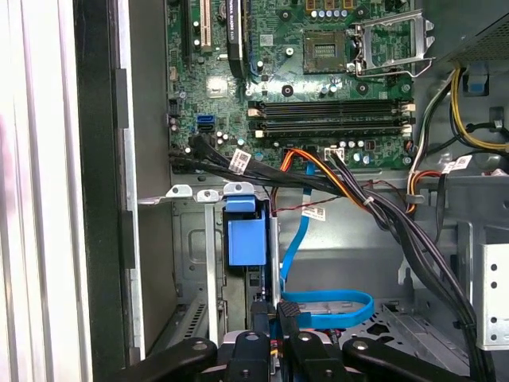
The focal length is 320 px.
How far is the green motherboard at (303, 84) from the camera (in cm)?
32.4
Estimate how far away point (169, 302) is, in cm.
29.7
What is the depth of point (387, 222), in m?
0.26
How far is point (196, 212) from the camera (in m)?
0.34
